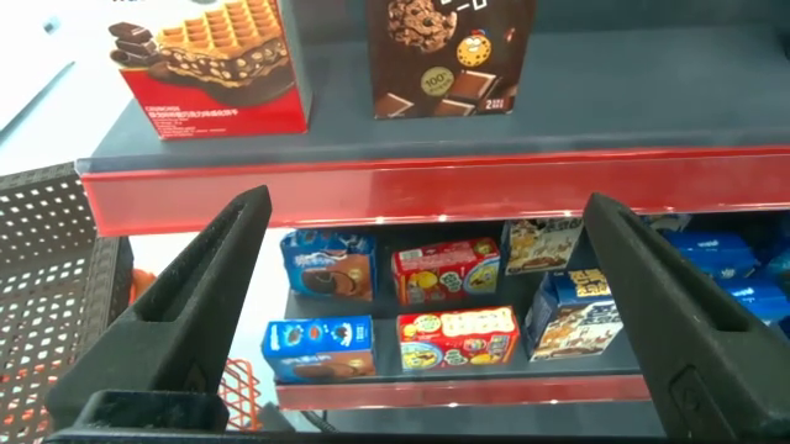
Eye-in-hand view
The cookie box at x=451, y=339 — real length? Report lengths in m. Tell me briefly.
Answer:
Somewhere around 0.15 meters.
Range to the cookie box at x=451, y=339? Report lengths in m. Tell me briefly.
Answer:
Around 0.50 meters.
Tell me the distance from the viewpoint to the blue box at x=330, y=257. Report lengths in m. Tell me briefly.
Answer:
Somewhere near 0.58 meters.
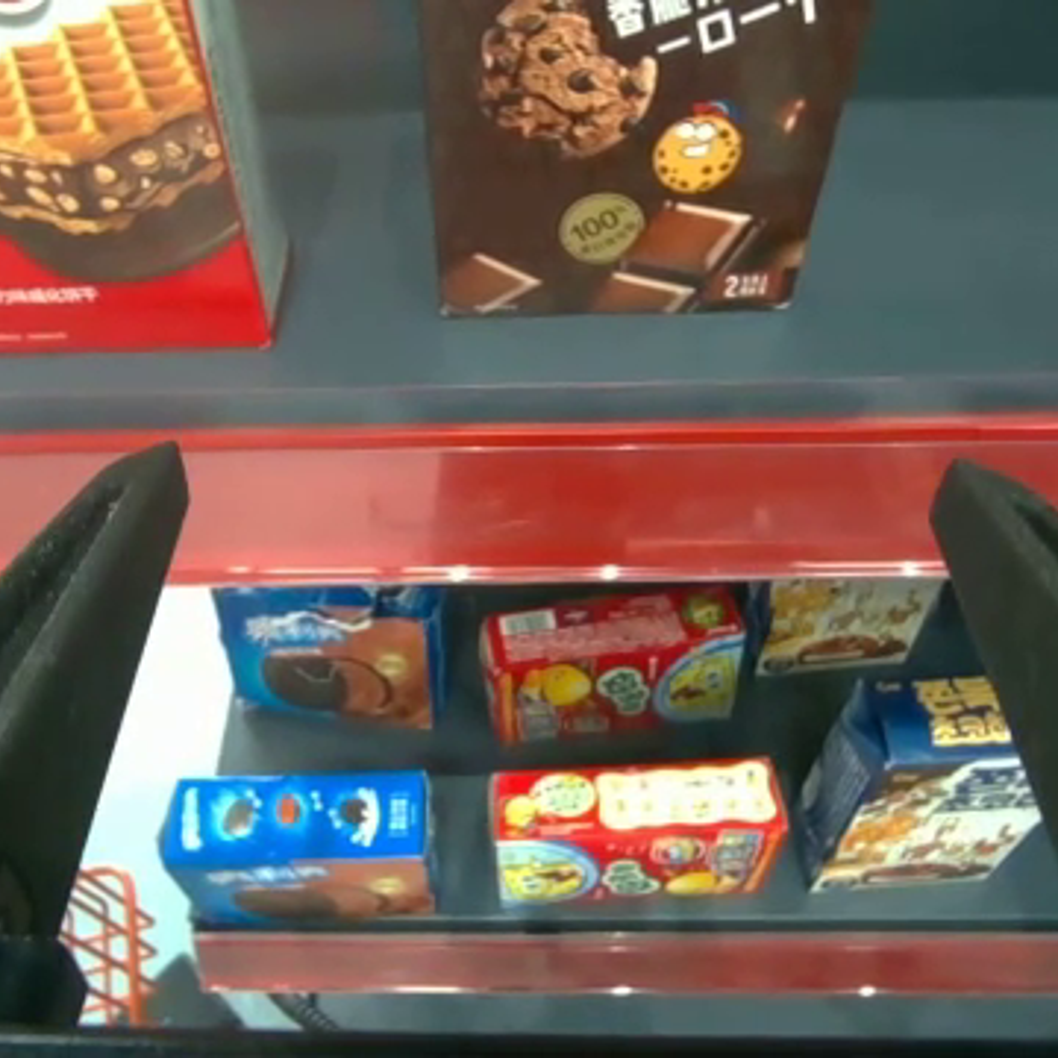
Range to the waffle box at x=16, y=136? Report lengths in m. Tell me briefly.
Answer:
Around 0.20 meters.
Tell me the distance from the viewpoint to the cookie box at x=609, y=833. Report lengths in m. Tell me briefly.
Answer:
Somewhere near 0.49 meters.
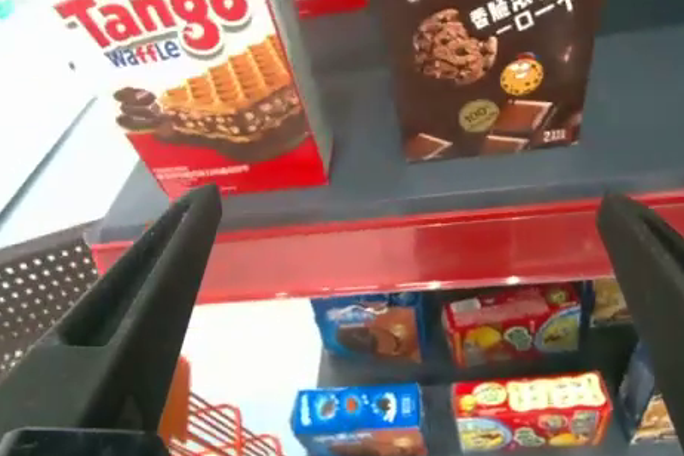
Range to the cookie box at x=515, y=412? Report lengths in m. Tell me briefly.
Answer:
Around 0.48 meters.
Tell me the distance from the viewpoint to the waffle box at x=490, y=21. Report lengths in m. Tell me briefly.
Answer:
Somewhere near 0.20 meters.
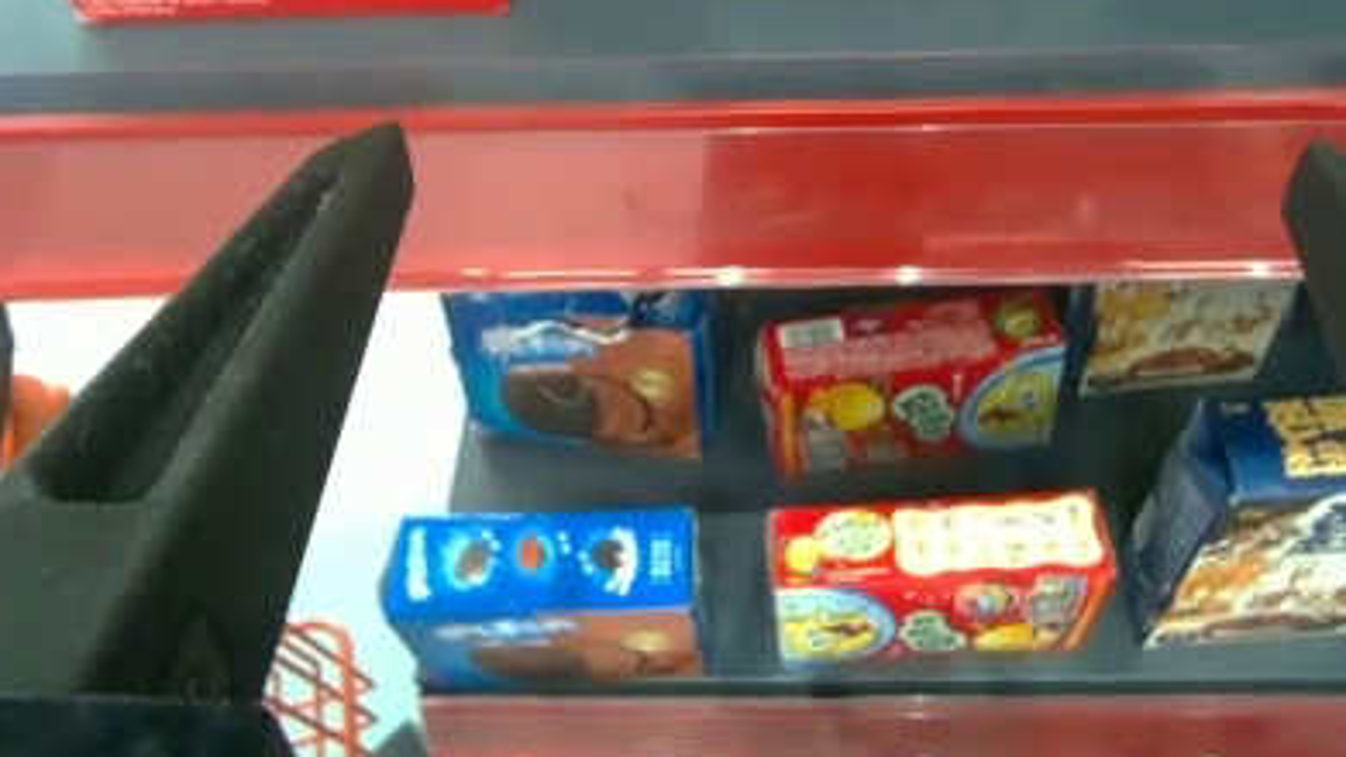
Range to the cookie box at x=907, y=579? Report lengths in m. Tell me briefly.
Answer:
Around 0.49 meters.
